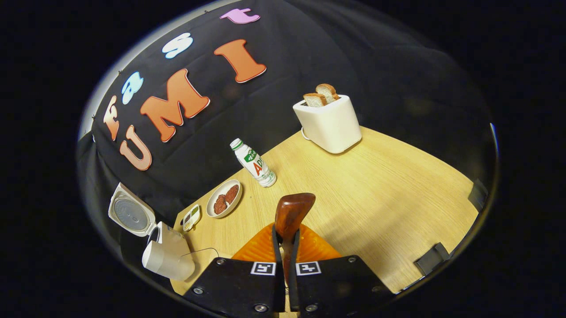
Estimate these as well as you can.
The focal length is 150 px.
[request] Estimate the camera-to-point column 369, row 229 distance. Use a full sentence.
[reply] In camera coordinates, point column 369, row 229 has a depth of 7.5 inches.
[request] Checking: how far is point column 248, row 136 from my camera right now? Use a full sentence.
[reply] Point column 248, row 136 lies at roughly 28.2 inches from the camera.
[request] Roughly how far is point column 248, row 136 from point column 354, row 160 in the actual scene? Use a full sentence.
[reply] The real-world distance between point column 248, row 136 and point column 354, row 160 is approximately 21.5 inches.
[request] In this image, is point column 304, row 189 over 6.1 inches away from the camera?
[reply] yes
